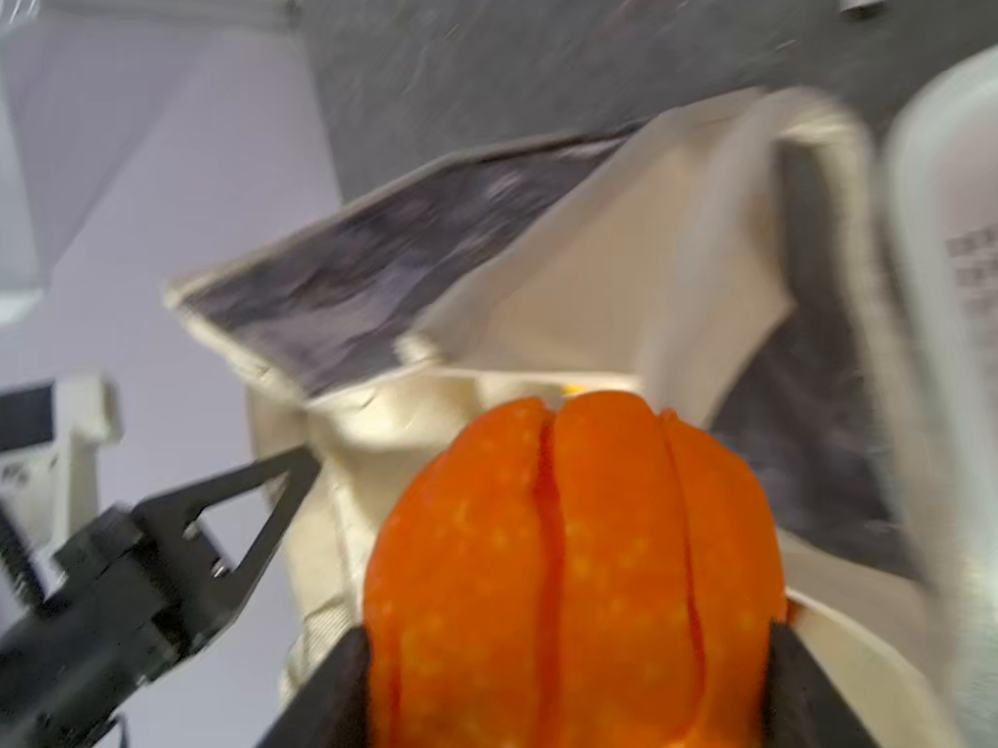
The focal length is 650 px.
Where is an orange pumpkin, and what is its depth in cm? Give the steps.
Pixel: (574, 581)
Opposite edges: (372, 650), (767, 636)
Size in pixels = √((767 - 372)² + (650 - 636)²) = 395 px
True size ≈ 5.1 cm
Distance from the camera = focal length × true size / size in pixels = 650 × 5.1 / 395 = 8.4 cm
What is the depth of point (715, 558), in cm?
8.7
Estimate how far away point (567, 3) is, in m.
0.451
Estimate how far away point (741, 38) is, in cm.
36.8
